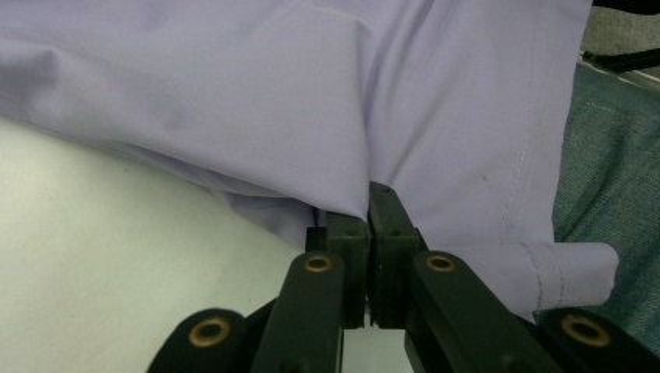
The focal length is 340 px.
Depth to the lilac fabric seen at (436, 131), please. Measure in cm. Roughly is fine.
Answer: Somewhere near 12 cm.
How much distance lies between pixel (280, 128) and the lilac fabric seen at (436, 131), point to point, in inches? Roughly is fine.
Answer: I'd say 2 in.
